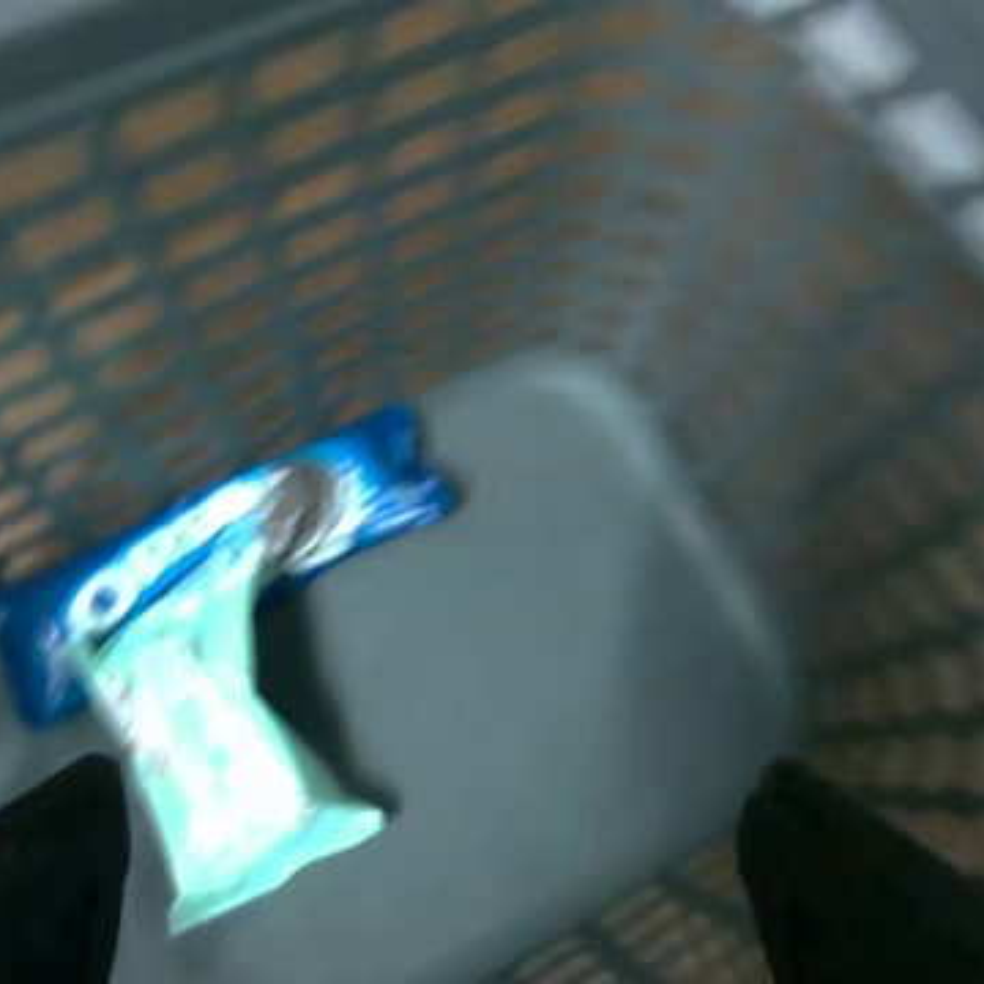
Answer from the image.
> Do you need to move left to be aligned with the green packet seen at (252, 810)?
yes
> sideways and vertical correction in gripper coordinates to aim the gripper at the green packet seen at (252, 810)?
left by 3 inches / down by 7 inches
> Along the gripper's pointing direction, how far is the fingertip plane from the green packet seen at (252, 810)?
about 7 inches
